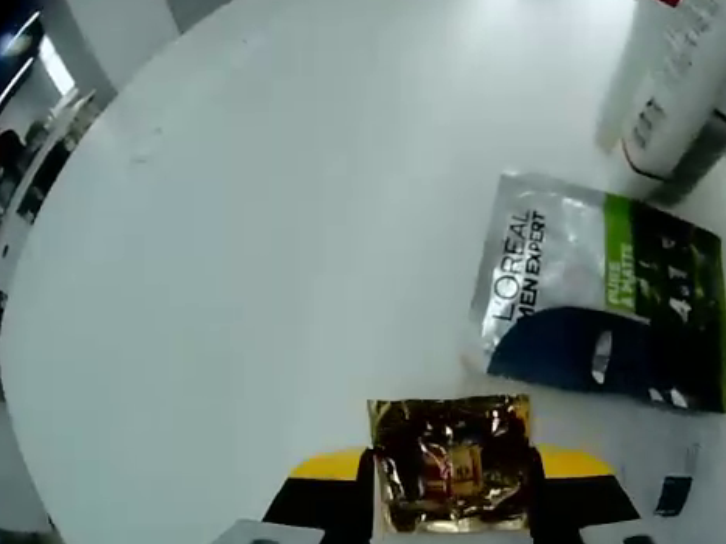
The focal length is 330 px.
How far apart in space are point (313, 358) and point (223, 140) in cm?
21.4

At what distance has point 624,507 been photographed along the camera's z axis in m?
0.04

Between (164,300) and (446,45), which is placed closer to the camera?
(164,300)

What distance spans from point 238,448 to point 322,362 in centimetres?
6.5

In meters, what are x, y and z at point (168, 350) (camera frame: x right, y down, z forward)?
(-0.125, 0.043, 0.176)

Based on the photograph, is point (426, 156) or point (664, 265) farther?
point (426, 156)

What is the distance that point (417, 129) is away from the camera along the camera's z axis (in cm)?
20.1

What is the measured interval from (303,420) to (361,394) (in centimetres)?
3.1

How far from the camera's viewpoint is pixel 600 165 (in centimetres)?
15.9

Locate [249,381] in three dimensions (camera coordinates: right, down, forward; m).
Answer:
(-0.060, 0.053, 0.154)

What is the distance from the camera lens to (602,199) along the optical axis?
0.15 metres

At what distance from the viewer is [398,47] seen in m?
0.27

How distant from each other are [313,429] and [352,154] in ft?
0.53

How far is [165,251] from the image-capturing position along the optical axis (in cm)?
21.4

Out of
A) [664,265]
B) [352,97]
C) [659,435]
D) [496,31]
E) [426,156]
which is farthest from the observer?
[496,31]

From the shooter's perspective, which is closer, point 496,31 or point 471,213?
point 471,213

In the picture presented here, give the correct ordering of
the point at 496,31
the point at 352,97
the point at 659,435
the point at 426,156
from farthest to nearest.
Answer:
the point at 496,31
the point at 352,97
the point at 426,156
the point at 659,435

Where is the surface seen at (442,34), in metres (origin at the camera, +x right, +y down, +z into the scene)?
(0.063, -0.246, 0.267)

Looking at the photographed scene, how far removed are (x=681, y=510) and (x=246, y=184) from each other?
0.33 m

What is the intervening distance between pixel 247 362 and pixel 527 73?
0.947 feet

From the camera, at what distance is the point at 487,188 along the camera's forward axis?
16.8 centimetres

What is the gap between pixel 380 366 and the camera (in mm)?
141

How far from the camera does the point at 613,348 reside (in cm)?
11.2
